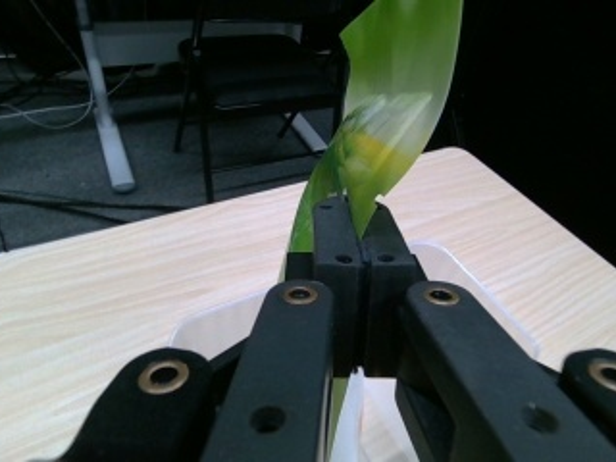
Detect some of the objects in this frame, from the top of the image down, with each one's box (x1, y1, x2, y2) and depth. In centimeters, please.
black folding chair: [175, 0, 348, 202], 115.7 cm
white metal table leg: [75, 0, 135, 192], 146.8 cm
white plastic container: [169, 243, 539, 462], 33.2 cm

